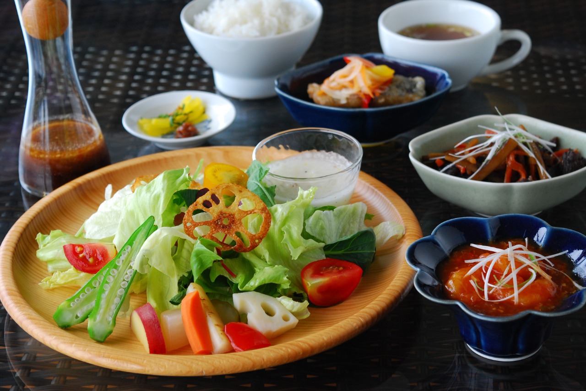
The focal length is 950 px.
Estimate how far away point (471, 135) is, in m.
0.709
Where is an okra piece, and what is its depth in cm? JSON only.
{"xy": [116, 284], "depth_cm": 56.8}
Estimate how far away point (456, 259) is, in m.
0.559
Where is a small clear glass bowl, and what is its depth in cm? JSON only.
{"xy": [311, 164], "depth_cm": 67.1}
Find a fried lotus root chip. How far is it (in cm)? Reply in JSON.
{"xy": [228, 218], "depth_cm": 57.8}
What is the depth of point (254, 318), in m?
0.549
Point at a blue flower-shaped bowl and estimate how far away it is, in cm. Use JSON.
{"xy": [368, 116], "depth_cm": 72.7}
